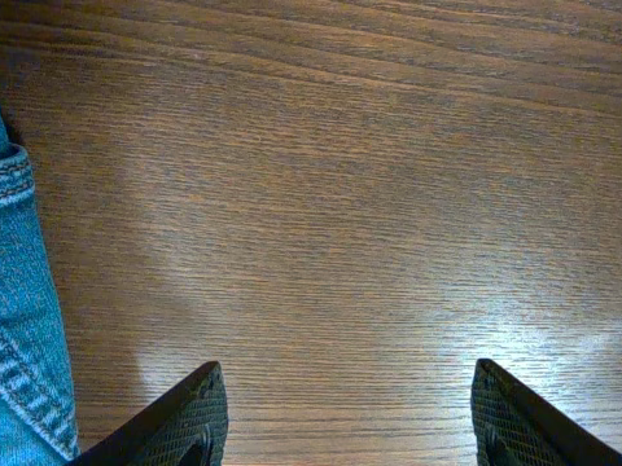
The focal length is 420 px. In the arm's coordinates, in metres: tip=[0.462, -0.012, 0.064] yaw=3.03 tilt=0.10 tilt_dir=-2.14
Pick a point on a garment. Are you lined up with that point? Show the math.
Garment: pixel (4, 374)
Where the gripper would land: (341, 254)
Gap right in the image ≈ -0.115 m
Gap up in the image ≈ -0.030 m
Image right, in the arm's axes = (cos(yaw), sin(yaw)) = (cos(3.03), sin(3.03)) = (-0.994, 0.111)
Image up, in the arm's axes = (-sin(yaw), cos(yaw)) = (-0.111, -0.994)
Move = gap right × image right + gap up × image up = -0.115 × (-0.994, 0.111) + (-0.030) × (-0.111, -0.994) = (0.118, 0.017) m
New position = tip + move = (0.462, -0.012) + (0.118, 0.017) = (0.580, 0.005) m
Distance to move = √(0.118² + 0.017²) = 0.119 m
Lined up (within 0.02 m)? 0.119 ≥ 0.02, so no
